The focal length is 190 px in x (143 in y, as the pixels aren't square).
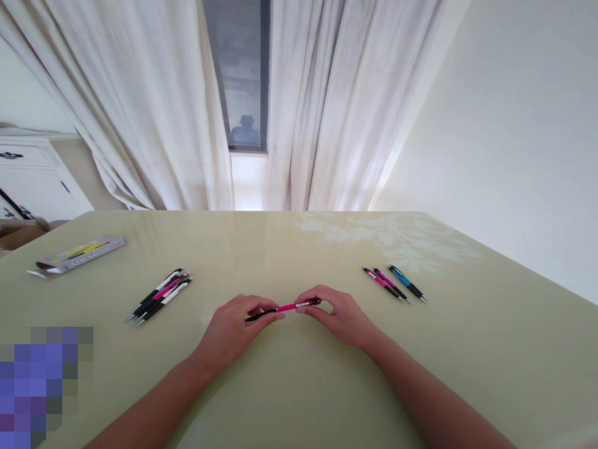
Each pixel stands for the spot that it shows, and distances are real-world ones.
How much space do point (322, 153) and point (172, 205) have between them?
47.37 inches

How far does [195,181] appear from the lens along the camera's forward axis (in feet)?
4.476

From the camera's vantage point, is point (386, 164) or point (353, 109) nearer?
point (353, 109)

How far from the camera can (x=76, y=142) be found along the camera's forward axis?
2.929 feet

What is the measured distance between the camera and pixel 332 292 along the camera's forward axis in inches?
13.07

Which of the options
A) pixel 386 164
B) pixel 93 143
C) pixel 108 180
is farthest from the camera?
pixel 386 164

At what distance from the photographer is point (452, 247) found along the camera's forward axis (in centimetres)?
66.2

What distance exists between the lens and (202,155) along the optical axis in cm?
118.7

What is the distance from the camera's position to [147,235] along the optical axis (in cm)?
151.3

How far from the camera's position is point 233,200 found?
1.586 m

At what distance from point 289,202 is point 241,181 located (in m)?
0.437

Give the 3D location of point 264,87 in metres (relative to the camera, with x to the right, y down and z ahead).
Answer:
(-0.224, -1.177, 1.197)

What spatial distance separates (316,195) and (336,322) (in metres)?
1.424

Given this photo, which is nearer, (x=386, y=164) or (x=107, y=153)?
(x=107, y=153)

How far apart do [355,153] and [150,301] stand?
1589mm

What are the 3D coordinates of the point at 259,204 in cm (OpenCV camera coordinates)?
(-34.2, -22.7, 165.5)

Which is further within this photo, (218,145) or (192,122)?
(218,145)

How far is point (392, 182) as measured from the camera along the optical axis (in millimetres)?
1656

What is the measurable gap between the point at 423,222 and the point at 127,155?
1.635 m

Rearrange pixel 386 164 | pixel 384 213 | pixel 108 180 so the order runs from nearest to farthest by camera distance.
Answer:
pixel 384 213 → pixel 108 180 → pixel 386 164

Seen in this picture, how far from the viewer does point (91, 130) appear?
920mm

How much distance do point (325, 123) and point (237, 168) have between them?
2.375ft

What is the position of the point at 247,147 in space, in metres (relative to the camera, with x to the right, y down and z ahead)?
(-0.394, -0.781, 1.450)
